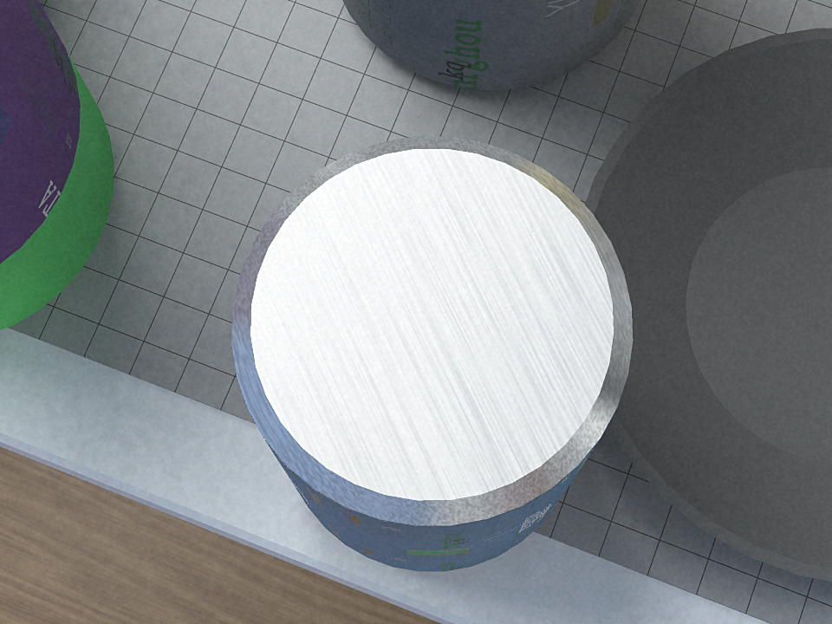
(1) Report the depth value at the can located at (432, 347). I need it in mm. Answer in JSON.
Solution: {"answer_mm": 271}
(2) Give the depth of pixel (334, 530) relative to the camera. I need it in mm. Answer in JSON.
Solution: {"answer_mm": 343}
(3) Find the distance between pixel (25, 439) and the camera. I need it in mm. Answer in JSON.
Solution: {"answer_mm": 380}
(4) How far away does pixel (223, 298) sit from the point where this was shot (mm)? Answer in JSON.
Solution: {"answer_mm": 387}
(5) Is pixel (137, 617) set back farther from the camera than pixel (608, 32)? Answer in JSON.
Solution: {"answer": true}
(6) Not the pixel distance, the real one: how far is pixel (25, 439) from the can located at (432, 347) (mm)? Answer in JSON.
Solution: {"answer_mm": 151}
